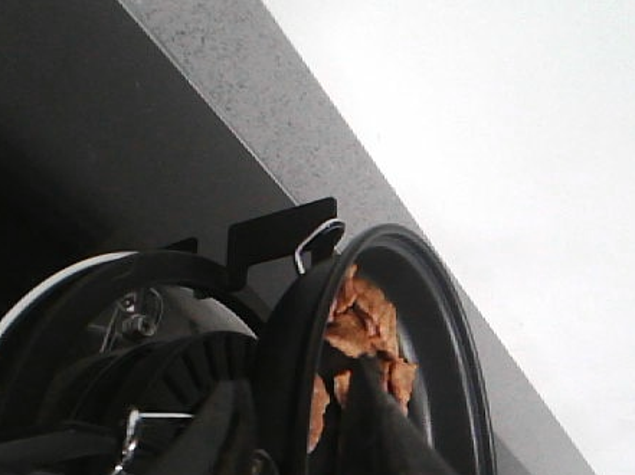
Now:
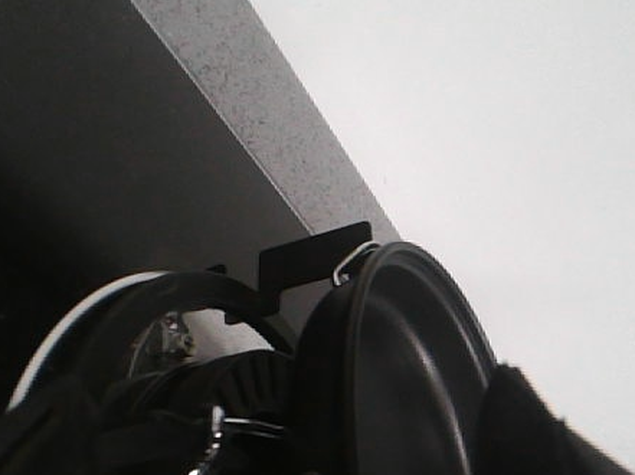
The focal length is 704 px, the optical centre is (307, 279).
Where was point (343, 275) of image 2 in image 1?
[305, 254]
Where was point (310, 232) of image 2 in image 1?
[290, 199]
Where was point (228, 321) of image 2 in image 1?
[196, 296]
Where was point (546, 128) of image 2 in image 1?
[540, 86]
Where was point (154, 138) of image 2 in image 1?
[119, 113]
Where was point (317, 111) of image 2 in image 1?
[306, 69]
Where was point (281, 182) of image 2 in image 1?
[262, 147]
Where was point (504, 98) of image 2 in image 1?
[496, 55]
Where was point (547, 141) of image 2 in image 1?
[542, 99]
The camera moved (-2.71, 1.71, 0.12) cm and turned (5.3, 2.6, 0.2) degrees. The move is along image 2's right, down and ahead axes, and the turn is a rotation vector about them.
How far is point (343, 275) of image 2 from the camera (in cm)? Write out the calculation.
In image 1: (305, 254)
Lens distortion: small
With the camera's turn undone = (305, 254) rotated by (-5.3, -2.6, -0.2) degrees = (273, 319)
Parallax in x = 273 - 343 = -70 px
Pixels from centre = 273 - 307 = -34 px
Depth = (focal length × move right - pixels from centre × move ahead) / parallax = (704 × (-2.71) - (-34) × 0.12) / (-70) = (-1907.84 - (-4.08)) / (-70) = -1903.76 / (-70) = 27.2 cm
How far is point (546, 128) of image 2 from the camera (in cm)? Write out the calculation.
In image 1: (540, 86)
Lens distortion: small
With the camera's turn undone = (540, 86) rotated by (-5.3, -2.6, -0.2) degrees = (500, 156)
Parallax in x = 500 - 546 = -46 px
Pixels from centre = 500 - 307 = 193 px
Depth = (focal length × move right - pixels from centre × move ahead) / parallax = (704 × (-2.71) - 193 × 0.12) / (-46) = (-1907.84 - 23.16) / (-46) = -1931 / (-46) = 42.0 cm
